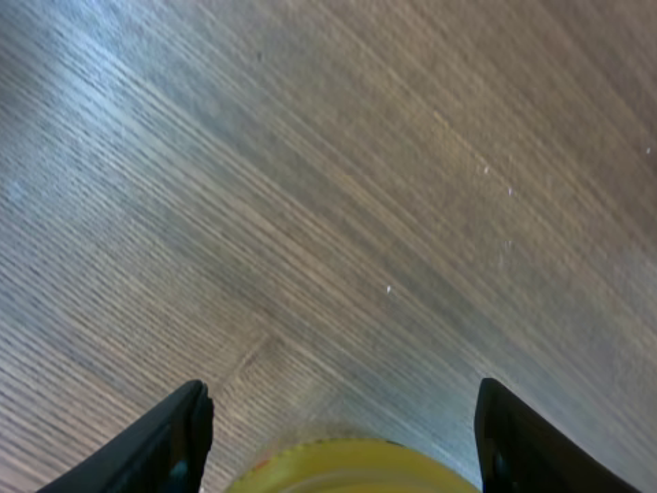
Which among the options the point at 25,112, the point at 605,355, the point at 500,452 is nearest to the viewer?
the point at 500,452

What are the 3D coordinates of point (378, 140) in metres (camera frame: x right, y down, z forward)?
(0.021, -0.044, 0.182)

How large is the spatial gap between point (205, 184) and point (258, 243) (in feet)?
0.096

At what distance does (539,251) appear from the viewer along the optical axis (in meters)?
0.200

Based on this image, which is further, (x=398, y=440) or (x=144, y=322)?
(x=398, y=440)

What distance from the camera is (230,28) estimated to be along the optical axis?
0.551ft

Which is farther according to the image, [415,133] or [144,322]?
[415,133]

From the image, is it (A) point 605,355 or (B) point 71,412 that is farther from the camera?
(A) point 605,355

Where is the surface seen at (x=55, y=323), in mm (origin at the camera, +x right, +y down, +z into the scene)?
(-95, 27, 157)

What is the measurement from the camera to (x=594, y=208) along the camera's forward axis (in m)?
0.206

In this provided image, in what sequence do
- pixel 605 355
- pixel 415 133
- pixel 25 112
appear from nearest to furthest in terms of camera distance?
pixel 25 112 → pixel 415 133 → pixel 605 355

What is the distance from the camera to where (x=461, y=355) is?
0.631 ft

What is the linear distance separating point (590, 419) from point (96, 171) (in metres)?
0.241

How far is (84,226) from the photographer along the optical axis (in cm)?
15.8

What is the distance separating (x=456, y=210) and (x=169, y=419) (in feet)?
0.484

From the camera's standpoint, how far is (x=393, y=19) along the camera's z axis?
0.182 meters

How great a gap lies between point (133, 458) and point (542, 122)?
8.03 inches

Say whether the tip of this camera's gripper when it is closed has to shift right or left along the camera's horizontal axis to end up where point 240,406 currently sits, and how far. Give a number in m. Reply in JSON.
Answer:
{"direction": "left", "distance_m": 0.036}

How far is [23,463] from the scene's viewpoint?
0.155m

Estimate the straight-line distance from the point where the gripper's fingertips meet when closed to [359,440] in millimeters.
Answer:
99

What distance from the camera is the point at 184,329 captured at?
166 millimetres

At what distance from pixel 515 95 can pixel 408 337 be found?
0.387 feet

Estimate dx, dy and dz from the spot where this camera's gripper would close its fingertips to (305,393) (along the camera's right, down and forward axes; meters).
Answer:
(-0.011, 0.025, 0.082)

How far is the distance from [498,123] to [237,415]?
0.539ft

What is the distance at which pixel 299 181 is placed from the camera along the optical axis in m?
0.175

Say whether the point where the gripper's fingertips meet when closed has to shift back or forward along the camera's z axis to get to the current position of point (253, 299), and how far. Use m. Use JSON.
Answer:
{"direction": "forward", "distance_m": 0.077}

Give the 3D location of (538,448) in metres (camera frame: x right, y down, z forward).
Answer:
(0.031, 0.030, 0.064)
